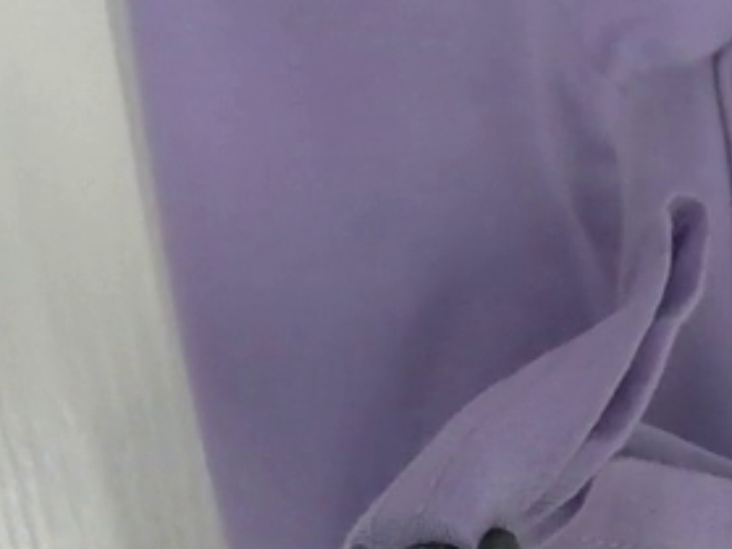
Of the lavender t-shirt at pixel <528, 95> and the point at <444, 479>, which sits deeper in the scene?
That would be the lavender t-shirt at pixel <528, 95>.
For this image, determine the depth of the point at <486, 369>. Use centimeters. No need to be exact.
Its depth is about 25 centimeters.
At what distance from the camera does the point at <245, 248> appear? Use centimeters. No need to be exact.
It's about 24 centimeters away.
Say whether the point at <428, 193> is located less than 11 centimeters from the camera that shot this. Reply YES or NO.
NO
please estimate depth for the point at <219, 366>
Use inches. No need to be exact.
It's roughly 9 inches from the lens.
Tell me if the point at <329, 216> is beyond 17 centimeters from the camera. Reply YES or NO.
YES
